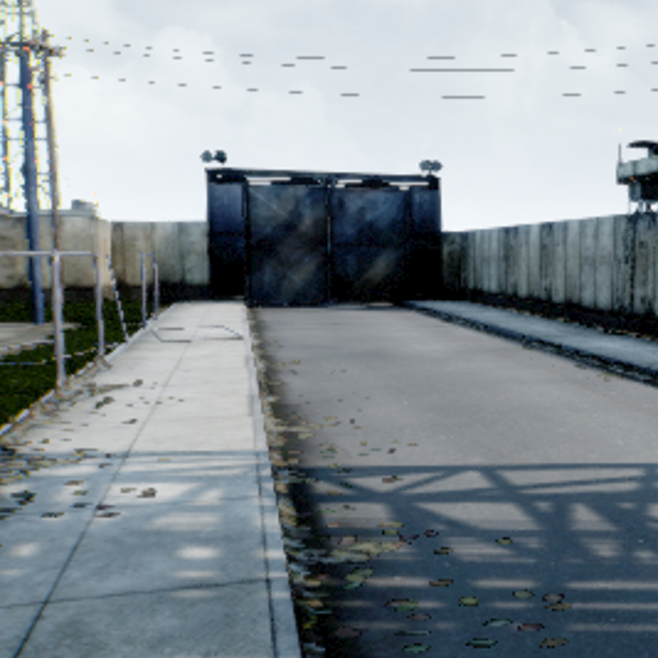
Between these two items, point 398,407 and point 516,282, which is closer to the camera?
point 398,407

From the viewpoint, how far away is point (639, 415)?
1129 centimetres

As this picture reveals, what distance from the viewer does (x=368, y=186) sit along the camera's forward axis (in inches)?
1524

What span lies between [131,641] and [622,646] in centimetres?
287

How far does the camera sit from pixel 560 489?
7.77m

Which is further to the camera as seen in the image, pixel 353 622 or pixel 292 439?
pixel 292 439

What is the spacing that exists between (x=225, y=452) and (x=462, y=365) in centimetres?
891

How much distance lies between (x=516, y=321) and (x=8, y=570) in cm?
2199

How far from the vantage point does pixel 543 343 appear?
2044cm

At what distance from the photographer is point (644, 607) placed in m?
5.03

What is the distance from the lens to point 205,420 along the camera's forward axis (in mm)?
10836

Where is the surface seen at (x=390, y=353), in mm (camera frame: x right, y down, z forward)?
(1596, 644, 19320)

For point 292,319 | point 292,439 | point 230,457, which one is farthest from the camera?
point 292,319

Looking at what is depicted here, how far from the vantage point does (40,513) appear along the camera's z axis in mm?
7115

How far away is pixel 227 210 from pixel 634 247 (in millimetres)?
21598

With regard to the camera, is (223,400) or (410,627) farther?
(223,400)

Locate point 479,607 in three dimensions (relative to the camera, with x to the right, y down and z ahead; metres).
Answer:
(1.03, 1.91, 5.21)

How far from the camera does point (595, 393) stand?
13265mm

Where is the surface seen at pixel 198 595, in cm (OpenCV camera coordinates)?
(-80, 172, 524)

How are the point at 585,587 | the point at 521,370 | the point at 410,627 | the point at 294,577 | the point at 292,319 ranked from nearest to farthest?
the point at 410,627, the point at 585,587, the point at 294,577, the point at 521,370, the point at 292,319

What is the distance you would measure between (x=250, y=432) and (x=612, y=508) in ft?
15.2

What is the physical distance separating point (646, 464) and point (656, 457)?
397 millimetres

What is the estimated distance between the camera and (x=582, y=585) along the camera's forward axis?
545cm
